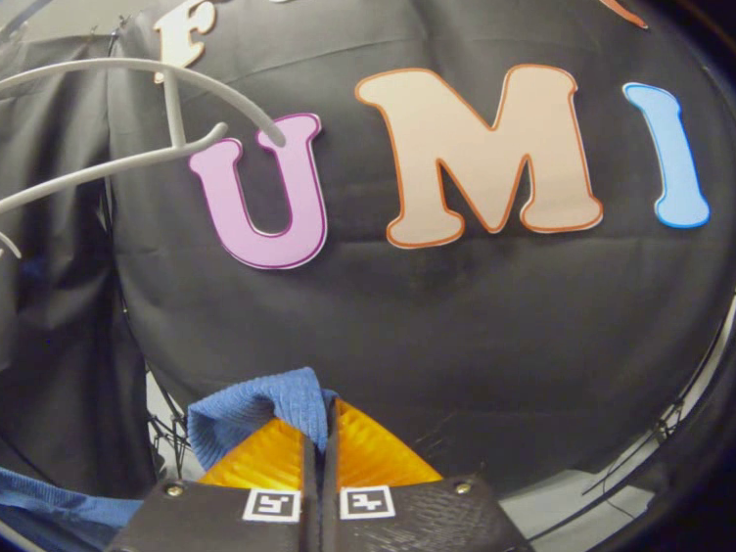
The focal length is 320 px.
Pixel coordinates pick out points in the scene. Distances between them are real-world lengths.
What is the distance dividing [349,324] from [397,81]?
460mm

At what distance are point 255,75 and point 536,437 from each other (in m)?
0.98

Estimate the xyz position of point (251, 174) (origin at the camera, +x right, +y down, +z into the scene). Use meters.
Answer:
(-0.205, -0.209, 0.508)

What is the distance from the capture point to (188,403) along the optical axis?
2.271ft

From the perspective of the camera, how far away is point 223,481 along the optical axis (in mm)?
68

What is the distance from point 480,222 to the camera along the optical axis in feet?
1.43

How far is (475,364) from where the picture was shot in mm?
494

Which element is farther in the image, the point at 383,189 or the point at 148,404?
the point at 148,404

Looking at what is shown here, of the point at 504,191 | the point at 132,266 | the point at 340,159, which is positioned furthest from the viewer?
the point at 132,266

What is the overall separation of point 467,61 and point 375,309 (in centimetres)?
49.3

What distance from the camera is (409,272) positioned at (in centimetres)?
48.3

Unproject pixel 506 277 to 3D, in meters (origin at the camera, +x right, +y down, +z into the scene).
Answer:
(0.214, 0.002, 0.447)

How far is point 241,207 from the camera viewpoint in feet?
1.73

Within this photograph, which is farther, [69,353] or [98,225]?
[98,225]

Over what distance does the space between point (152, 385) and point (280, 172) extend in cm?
83.7

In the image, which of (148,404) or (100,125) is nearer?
(100,125)

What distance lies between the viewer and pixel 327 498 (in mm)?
66

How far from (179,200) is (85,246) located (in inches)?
12.08

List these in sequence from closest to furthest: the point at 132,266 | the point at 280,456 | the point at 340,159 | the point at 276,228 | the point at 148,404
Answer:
the point at 280,456 < the point at 340,159 < the point at 276,228 < the point at 132,266 < the point at 148,404

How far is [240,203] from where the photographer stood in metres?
0.53

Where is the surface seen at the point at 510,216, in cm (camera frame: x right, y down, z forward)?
(21.3, -9.7, 42.2)

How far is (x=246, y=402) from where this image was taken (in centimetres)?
12.7

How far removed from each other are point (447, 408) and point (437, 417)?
0.03 meters
